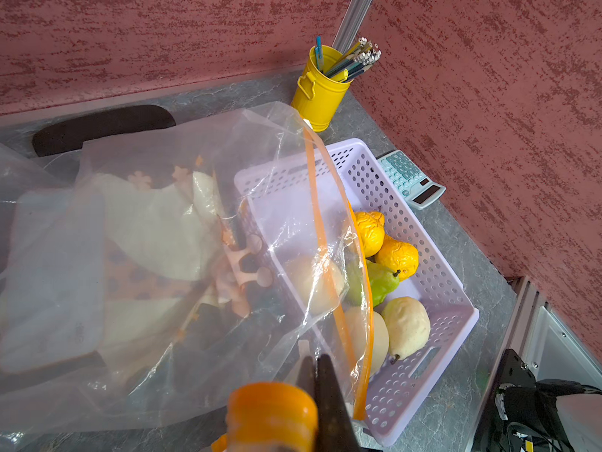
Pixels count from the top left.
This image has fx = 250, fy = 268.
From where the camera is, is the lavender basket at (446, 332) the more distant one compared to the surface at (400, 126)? no
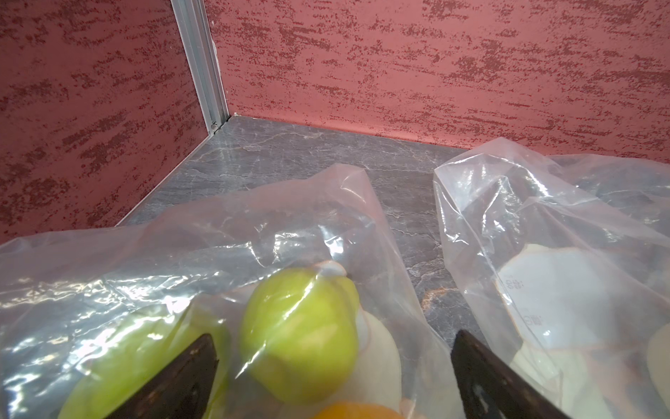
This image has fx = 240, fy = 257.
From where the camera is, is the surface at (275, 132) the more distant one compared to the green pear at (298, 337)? yes
